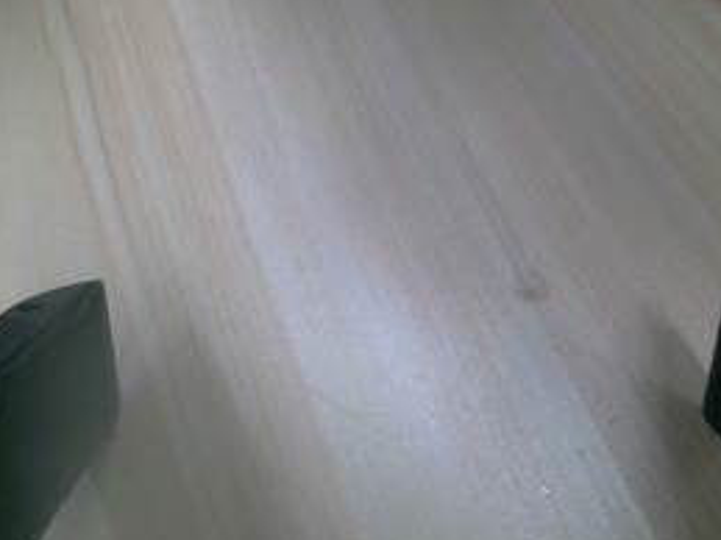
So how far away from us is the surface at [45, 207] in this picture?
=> 0.112 meters
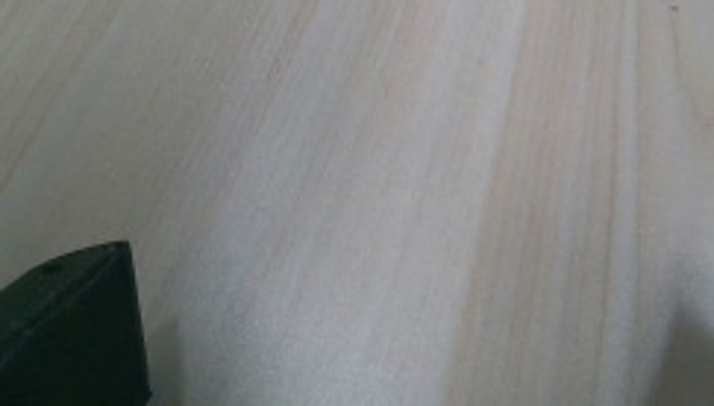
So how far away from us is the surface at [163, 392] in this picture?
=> 0.096 meters
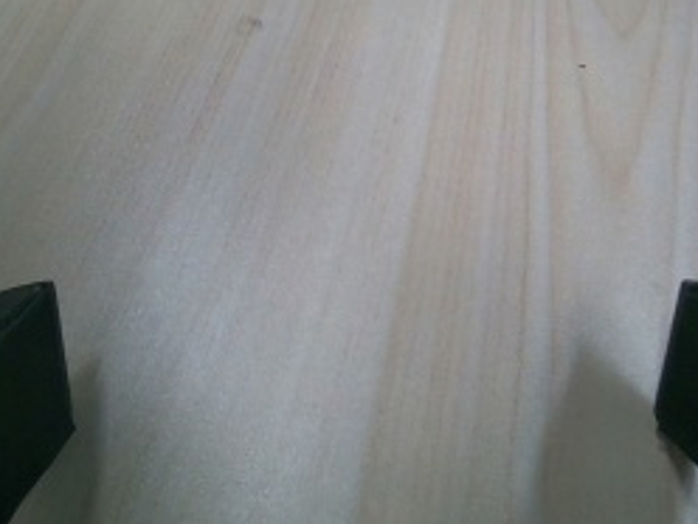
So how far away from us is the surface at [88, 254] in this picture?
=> 0.105 meters
